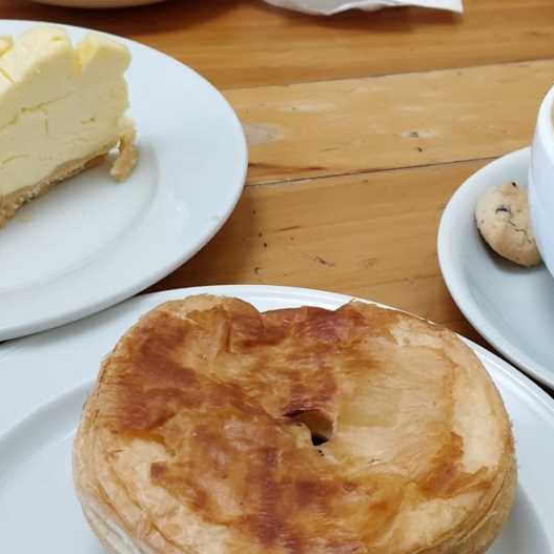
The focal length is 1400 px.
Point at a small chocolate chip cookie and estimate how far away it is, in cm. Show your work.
Position in the image: (508, 224)
Edges: (491, 188), (527, 266)
Span in pixels = √((527 - 491)² + (266 - 188)²) = 86 px
Real span ≈ 3.0 cm
Depth = focal length × real span / span in pixels = 1400 × 3.0 / 86 = 48.8 cm
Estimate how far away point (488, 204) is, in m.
0.496
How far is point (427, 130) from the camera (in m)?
0.586
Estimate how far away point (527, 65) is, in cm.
64.5
